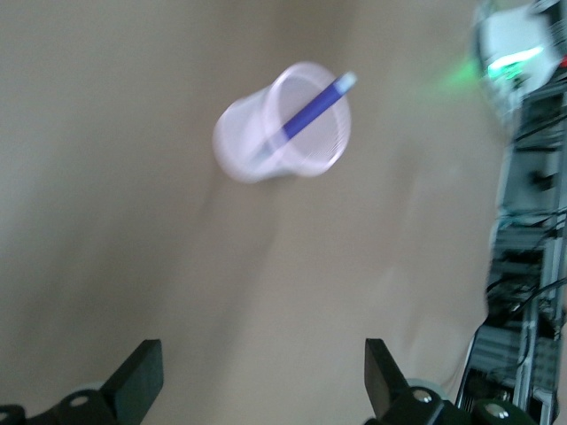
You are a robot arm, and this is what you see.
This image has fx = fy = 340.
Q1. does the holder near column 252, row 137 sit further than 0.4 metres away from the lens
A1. nope

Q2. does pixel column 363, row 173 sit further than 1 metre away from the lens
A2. nope

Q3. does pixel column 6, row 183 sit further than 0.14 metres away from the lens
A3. yep

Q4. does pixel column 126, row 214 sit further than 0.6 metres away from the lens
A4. nope

